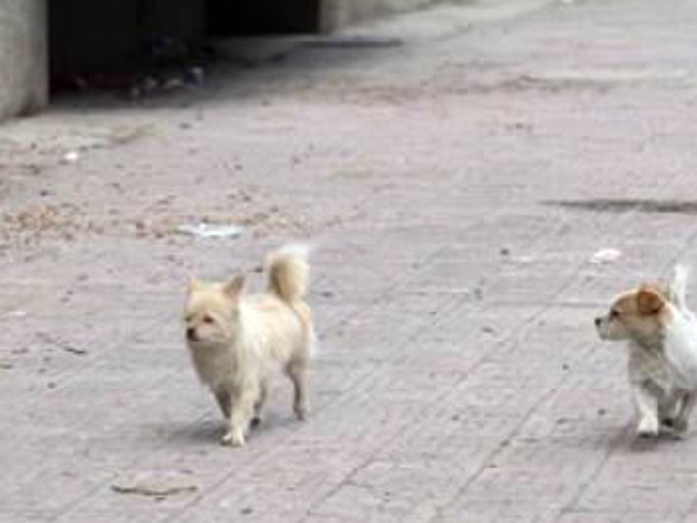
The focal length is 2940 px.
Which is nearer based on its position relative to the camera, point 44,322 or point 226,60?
point 44,322

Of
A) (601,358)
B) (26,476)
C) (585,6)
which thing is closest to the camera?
(26,476)

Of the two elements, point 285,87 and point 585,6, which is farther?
point 585,6

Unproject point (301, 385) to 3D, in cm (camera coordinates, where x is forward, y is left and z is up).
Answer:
(1124, 18, -48)

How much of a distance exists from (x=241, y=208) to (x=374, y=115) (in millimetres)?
5395

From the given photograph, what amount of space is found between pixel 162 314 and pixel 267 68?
13.8 m

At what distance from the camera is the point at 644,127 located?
71.7ft

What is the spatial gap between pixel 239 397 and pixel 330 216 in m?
6.54

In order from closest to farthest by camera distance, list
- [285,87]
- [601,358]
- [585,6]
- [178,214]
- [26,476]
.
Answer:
[26,476], [601,358], [178,214], [285,87], [585,6]

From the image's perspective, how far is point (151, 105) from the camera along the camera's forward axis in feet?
79.0

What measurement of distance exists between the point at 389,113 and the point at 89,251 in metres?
7.42

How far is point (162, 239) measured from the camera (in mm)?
16311

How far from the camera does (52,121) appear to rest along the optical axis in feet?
74.9

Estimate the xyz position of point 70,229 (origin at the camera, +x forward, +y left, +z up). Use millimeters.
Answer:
(16716, 1585, 180)

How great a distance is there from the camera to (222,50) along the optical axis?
96.0 feet

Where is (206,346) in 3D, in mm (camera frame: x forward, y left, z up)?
(10719, 519, -310)

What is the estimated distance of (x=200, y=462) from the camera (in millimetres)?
10485

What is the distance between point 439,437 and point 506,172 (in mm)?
8461

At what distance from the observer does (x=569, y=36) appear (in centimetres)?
3048

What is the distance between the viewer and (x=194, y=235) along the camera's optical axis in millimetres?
16436

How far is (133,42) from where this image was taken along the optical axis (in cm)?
2827

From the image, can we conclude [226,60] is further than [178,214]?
Yes

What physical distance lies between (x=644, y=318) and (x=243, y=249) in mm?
5522
